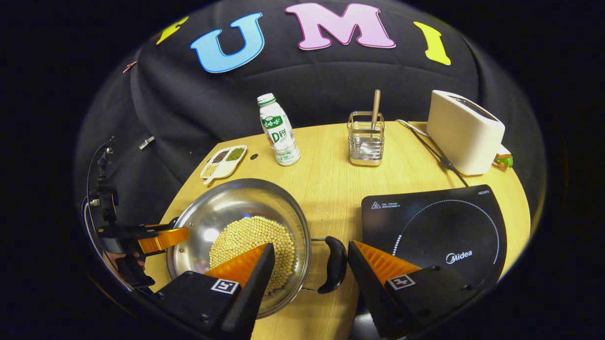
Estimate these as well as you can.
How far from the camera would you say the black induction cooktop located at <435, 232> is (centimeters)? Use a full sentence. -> The estimated depth of the black induction cooktop located at <435, 232> from the camera is 14.4 cm.
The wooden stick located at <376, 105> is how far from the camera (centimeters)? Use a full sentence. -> Seen from the camera, the wooden stick located at <376, 105> lies at a depth of 32.6 cm.
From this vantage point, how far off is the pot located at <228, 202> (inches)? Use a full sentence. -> The pot located at <228, 202> lies at roughly 11.0 in from the camera.
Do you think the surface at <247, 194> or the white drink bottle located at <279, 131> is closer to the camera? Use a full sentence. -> In the comparison between the surface at <247, 194> and the white drink bottle located at <279, 131>, the closer to the camera is the surface at <247, 194>.
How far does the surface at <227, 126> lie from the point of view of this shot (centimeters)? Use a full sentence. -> In camera coordinates, the surface at <227, 126> has a depth of 65.5 cm.
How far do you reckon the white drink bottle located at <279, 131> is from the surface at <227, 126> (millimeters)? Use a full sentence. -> As the crow flies, the white drink bottle located at <279, 131> to the surface at <227, 126> is 443 mm.
